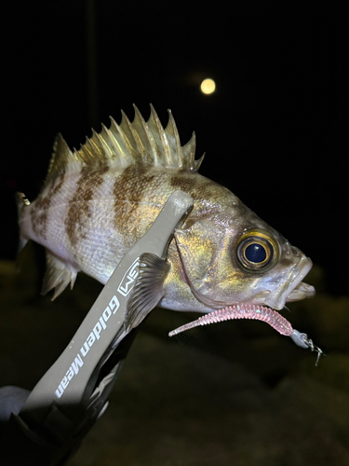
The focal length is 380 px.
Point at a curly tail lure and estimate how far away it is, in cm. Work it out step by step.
Pixel: (256, 316)
Edge pixels: (172, 331), (323, 353)
Apparent span = sqrt((323 - 172)^2 + (353 - 331)^2) = 153 px
Real span ≈ 6.0 cm
Distance from the camera = focal length * real span / apparent span = 380 * 6.0 / 153 = 14.9 cm
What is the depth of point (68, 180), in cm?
21.3
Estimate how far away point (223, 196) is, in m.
0.171
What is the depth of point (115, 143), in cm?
19.7
